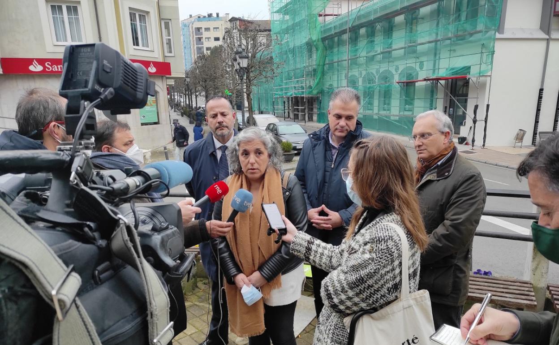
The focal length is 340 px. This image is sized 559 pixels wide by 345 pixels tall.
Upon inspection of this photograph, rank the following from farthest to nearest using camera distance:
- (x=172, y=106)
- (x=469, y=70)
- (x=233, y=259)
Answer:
1. (x=172, y=106)
2. (x=469, y=70)
3. (x=233, y=259)

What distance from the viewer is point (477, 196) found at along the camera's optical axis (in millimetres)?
2398

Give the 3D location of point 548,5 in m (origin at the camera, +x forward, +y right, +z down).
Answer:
(15.21, 11.98, -7.47)

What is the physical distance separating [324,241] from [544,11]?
1873 cm

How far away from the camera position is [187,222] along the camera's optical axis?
2021mm

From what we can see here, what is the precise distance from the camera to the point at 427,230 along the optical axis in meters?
2.55

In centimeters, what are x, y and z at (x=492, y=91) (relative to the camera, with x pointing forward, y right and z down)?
(1580, 989, -377)

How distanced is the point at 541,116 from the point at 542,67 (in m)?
2.24

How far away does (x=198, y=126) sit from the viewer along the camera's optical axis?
14.1 m

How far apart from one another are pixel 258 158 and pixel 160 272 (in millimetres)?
1754

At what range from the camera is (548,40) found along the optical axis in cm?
1525

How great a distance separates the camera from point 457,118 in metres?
18.3

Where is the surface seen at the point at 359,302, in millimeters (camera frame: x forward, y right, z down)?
(1670, 392, 635)

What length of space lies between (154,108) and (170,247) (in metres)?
17.4

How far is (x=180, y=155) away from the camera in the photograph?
14.8m

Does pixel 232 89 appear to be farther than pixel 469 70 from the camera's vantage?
Yes

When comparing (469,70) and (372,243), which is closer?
(372,243)

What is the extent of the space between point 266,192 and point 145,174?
5.05ft

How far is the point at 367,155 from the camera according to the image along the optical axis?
1.78 metres

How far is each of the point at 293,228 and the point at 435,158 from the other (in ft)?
4.27

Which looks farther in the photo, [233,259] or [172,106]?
[172,106]

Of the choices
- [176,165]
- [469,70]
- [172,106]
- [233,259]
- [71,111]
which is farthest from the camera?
[172,106]

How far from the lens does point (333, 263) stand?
6.42 ft
